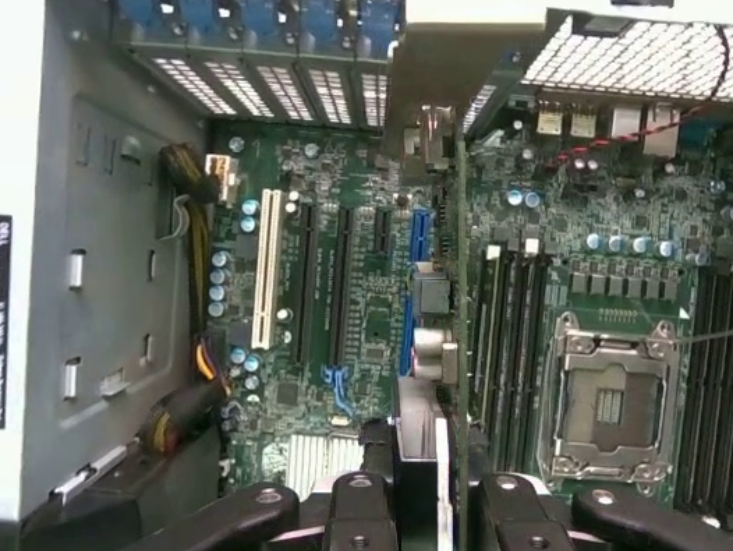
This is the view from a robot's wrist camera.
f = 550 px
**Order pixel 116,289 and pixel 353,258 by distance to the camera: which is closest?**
Pixel 116,289.

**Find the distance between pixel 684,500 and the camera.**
302 millimeters.

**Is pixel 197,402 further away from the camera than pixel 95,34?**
Yes.

